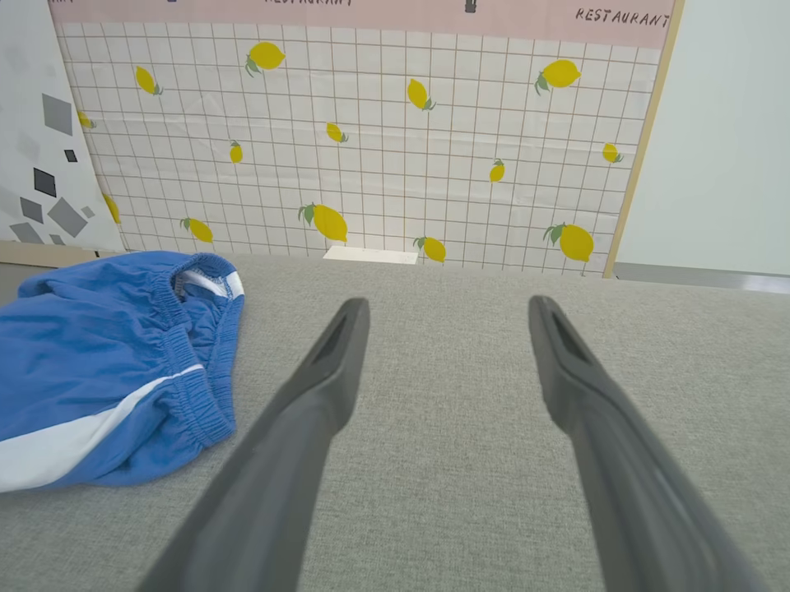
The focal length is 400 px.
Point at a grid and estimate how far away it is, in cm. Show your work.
Position in the image: (402, 178)
Endpoints: (88, 129), (632, 162)
Size in pixels = √((632 - 88)² + (162 - 129)²) = 545 px
Physical size ≈ 124.8 cm
Distance = focal length × physical size / size in pixels = 400 × 124.8 / 545 = 91.6 cm
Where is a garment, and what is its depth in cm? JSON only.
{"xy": [69, 391], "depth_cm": 21.7}
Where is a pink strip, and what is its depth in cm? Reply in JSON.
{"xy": [625, 21], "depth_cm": 73.9}
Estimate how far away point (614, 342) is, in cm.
33.4
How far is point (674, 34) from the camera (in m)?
0.74
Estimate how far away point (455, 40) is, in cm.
77.6
